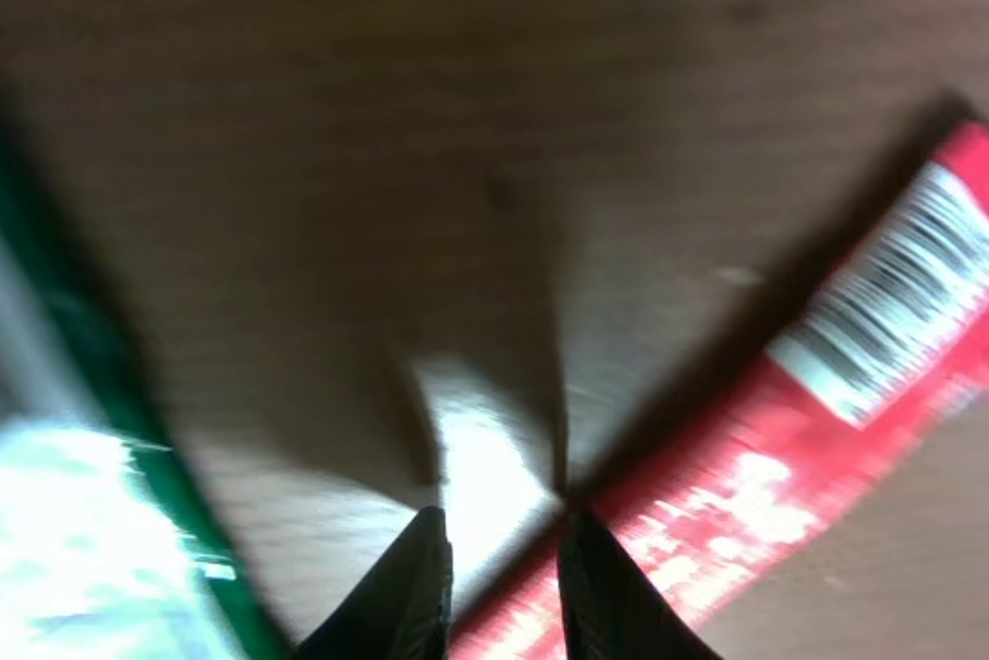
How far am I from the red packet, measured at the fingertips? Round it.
8 centimetres
